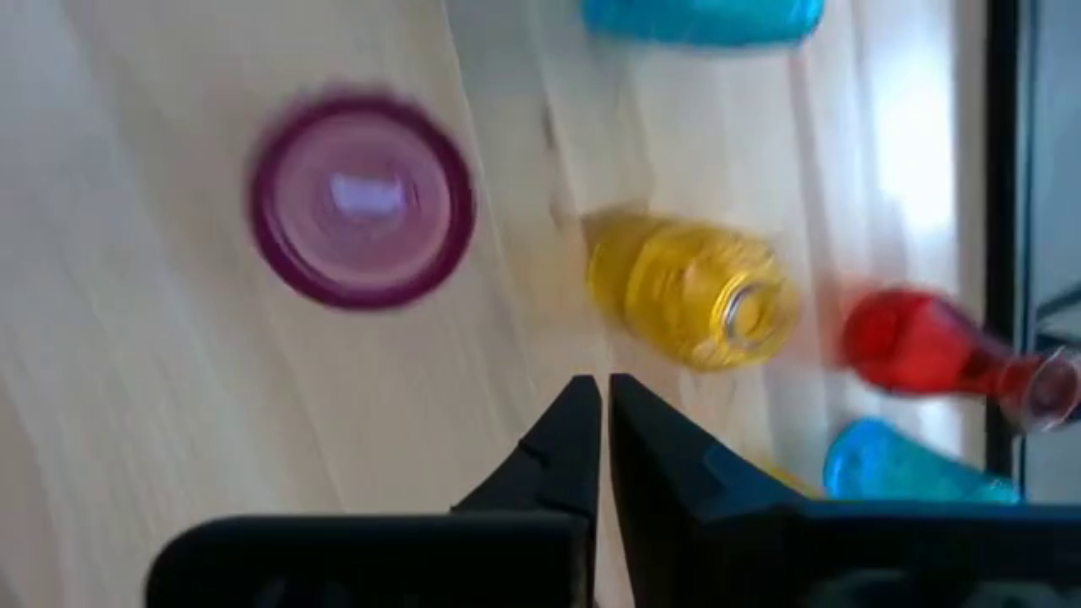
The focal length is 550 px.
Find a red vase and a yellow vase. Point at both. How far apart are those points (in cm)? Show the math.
Red vase: at (938, 345), depth ≈ 30.1 cm
Yellow vase: at (693, 291), depth ≈ 20.6 cm
Gap across the image ≈ 16.3 cm
Depth gap = 30.1 - 20.6 = 9.5 cm
Distance = sqrt(gap across the image^2 + depth gap^2) = sqrt(16.3^2 + 9.5^2) = 18.9 cm
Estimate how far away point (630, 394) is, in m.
0.093
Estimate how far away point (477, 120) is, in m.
0.245
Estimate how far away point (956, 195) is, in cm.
34.8
